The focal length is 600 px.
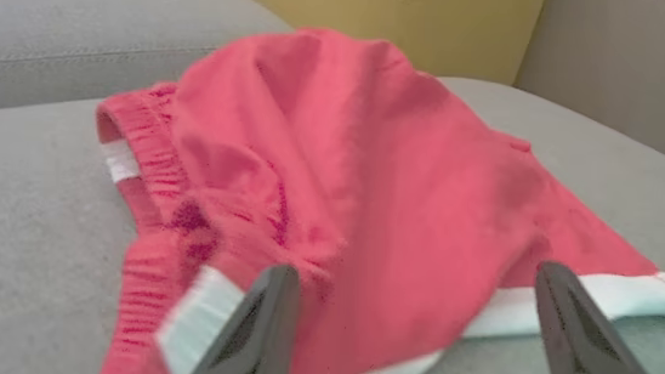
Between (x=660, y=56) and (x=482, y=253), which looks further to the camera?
(x=660, y=56)

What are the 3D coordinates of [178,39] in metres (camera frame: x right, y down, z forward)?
(-0.143, -0.139, 0.598)

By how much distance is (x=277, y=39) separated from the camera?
10.14 inches

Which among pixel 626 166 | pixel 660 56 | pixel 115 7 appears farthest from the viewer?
pixel 660 56

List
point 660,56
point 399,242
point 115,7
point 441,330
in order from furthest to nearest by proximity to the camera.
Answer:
point 660,56 → point 115,7 → point 399,242 → point 441,330

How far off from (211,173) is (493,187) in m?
0.125

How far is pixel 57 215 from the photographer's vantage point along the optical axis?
9.30 inches

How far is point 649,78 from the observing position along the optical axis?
776mm

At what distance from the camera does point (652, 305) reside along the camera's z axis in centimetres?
24.6

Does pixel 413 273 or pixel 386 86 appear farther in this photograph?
pixel 386 86

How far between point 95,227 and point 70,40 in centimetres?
35.3

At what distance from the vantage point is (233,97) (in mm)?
225

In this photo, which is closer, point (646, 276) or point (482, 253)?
point (482, 253)

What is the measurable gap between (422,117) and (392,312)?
128 mm

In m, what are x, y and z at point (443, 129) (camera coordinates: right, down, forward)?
(0.055, -0.028, 0.289)

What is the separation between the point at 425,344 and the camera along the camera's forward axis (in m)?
0.187

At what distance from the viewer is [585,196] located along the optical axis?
0.359 meters

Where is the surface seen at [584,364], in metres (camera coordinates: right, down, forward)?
(0.035, 0.024, 0.076)

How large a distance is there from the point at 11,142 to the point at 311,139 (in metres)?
0.152

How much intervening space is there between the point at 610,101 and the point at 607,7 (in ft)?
0.424

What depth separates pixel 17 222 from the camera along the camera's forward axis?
23.0cm

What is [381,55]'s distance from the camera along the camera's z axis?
28.4 cm

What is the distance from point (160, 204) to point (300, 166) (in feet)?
0.166
